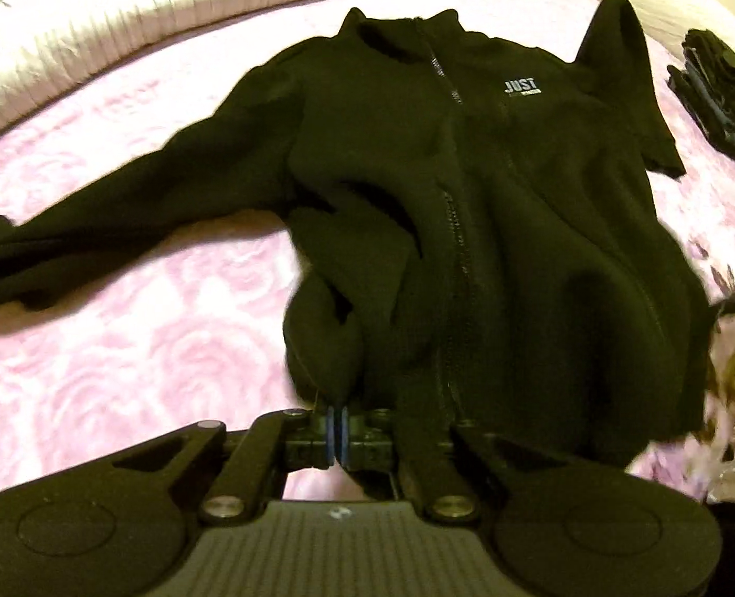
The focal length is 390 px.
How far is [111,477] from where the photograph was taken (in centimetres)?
6.0

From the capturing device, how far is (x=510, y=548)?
0.162 feet

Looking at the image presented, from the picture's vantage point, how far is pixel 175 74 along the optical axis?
35.6 centimetres

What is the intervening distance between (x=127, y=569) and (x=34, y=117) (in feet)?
1.822

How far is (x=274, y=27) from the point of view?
0.410 m

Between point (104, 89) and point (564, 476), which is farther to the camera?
point (104, 89)

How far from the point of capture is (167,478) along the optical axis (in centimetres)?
6.4

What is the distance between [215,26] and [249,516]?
0.576 meters

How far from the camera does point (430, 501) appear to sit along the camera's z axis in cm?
6.3

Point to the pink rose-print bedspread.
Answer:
(84, 362)

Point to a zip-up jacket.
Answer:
(477, 215)

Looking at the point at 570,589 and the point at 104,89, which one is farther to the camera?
the point at 104,89

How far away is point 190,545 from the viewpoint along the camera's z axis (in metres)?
0.049

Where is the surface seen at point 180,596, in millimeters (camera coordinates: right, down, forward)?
(-25, 42, 38)

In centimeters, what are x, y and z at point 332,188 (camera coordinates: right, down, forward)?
(-2.2, -7.1, 24.5)

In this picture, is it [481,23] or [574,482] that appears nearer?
[574,482]

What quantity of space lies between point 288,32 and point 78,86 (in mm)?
289

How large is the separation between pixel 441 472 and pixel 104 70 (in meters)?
0.571

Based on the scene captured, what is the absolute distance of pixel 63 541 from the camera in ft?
0.131
